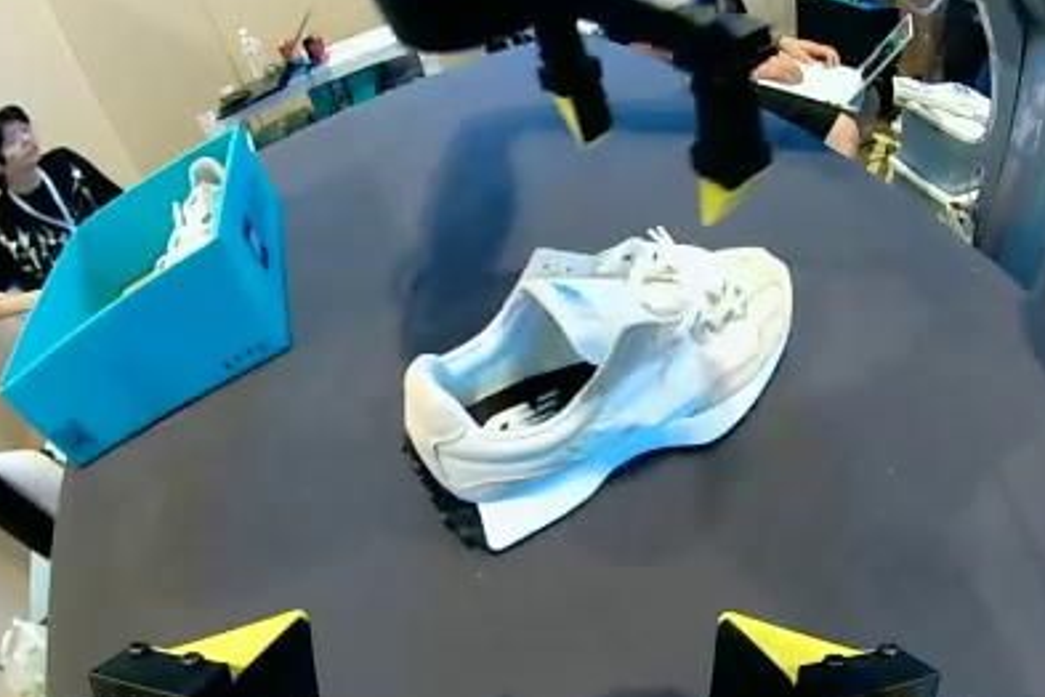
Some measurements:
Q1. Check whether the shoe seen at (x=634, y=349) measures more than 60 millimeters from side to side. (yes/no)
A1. yes

